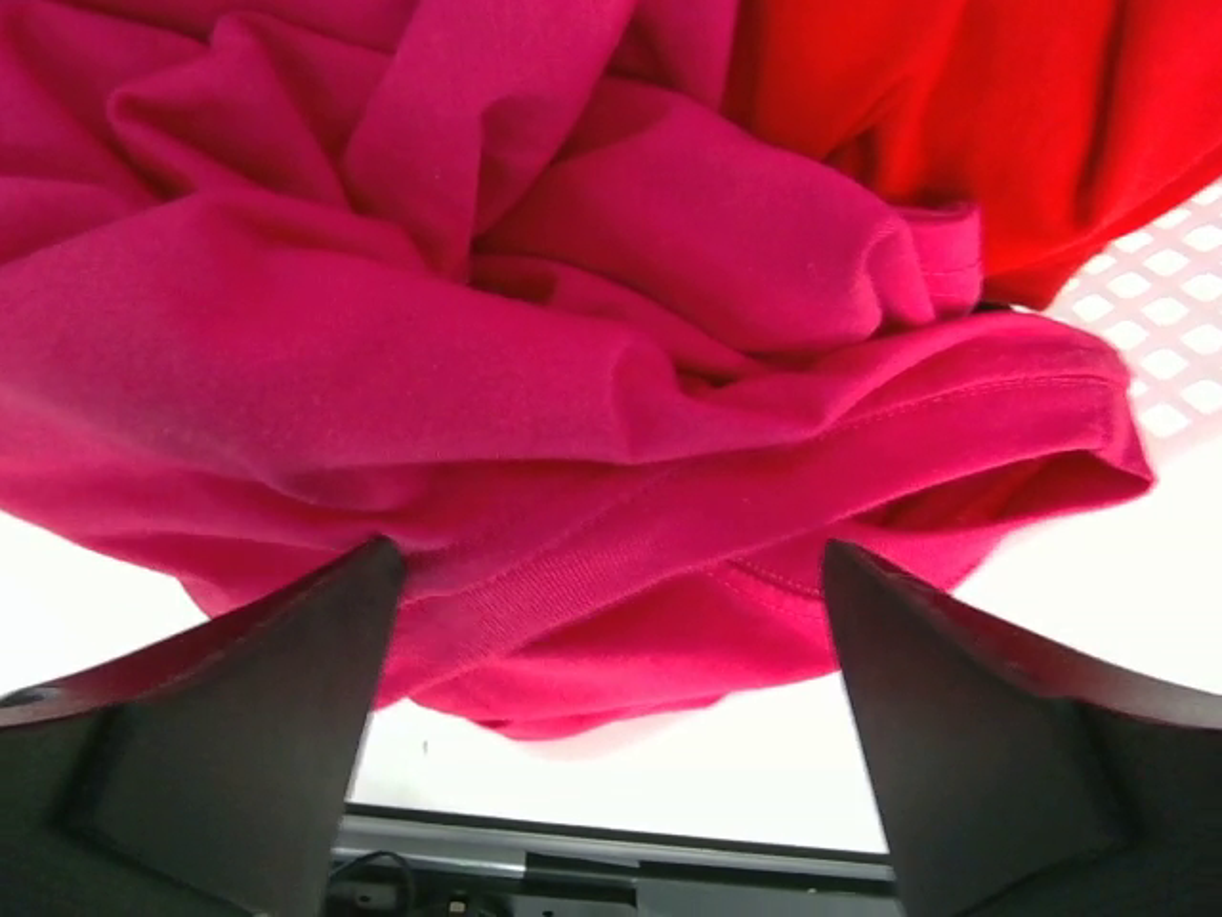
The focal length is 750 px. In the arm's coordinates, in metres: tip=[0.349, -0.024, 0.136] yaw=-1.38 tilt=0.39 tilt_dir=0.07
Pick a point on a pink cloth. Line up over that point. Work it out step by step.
Pink cloth: at (443, 276)
Going straight down, the gripper lands at: (607, 556)
Gap right in the image ≈ -0.030 m
Gap up in the image ≈ 0.051 m
Image right, in the arm's axes = (cos(yaw), sin(yaw)) = (cos(-1.38), sin(-1.38)) = (0.190, -0.982)
Image up, in the arm's axes = (-sin(yaw), cos(yaw)) = (0.982, 0.190)
Move = gap right × image right + gap up × image up = -0.030 × (0.190, -0.982) + 0.051 × (0.982, 0.190) = (0.044, 0.039) m
New position = tip + move = (0.349, -0.024) + (0.044, 0.039) = (0.393, 0.015) m
Length of the move = √(0.044² + 0.039²) = 0.059 m
Already lined up (within 0.02 m)? 0.059 ≥ 0.02, so no
